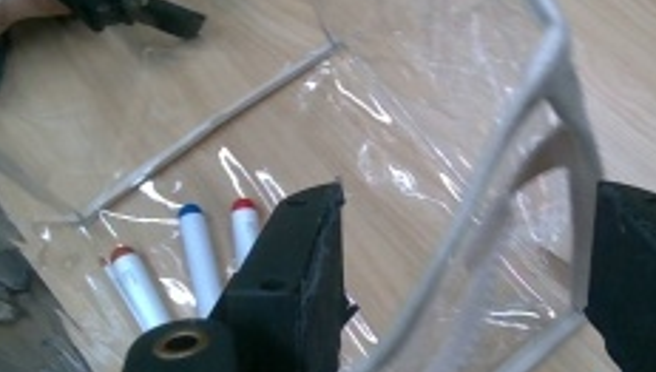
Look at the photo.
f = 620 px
> How far back from the lens is the surface at [538, 239] (centimeters)? Roughly is fine.
about 33 cm
> What is the depth value of the surface at [1, 24] (centimeters)? Roughly is fine.
about 48 cm
> depth of the surface at [205, 237]
Report lengths in centimeters. Roughly is fine.
about 37 cm
> The surface at [333, 61] is how far from the camera (centimeters)? Roughly is fine.
about 42 cm
> What's the distance between the surface at [205, 237] and the surface at [447, 186] (centimeters)? Roughly is fine.
about 14 cm
